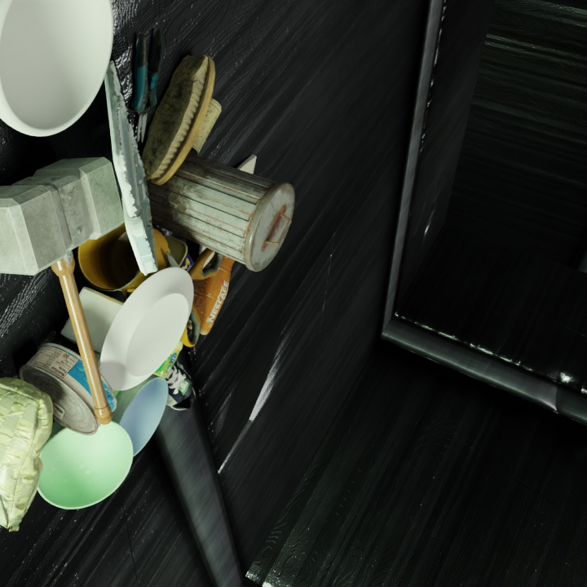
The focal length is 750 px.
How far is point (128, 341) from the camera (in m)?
1.037
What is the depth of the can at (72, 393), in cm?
98.5
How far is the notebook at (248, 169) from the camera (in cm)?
132.5
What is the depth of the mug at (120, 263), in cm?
101.3
